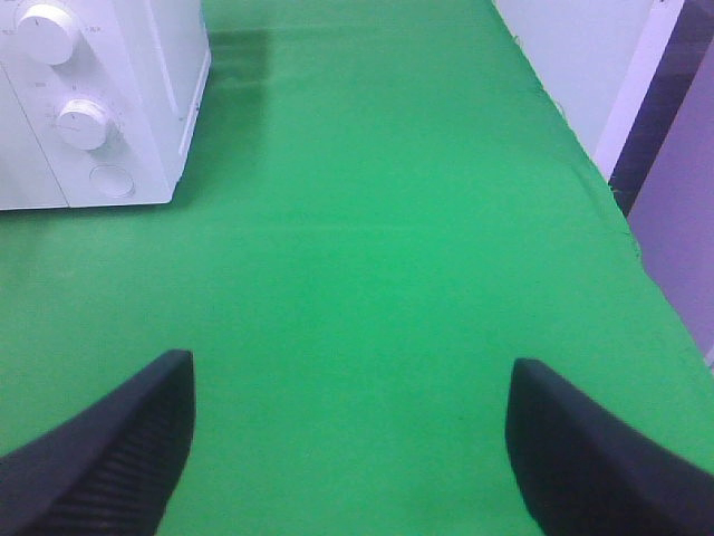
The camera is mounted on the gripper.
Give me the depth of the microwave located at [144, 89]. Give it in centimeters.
Approximately 45.7 centimeters.

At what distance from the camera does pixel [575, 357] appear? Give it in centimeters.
Approximately 41.3 centimeters.

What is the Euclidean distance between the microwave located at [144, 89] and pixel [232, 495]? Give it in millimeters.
Approximately 317 millimeters.

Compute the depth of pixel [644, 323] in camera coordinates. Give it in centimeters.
Approximately 43.5 centimeters.

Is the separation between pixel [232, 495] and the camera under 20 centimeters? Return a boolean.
False

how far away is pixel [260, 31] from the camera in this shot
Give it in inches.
Approximately 31.1 inches.

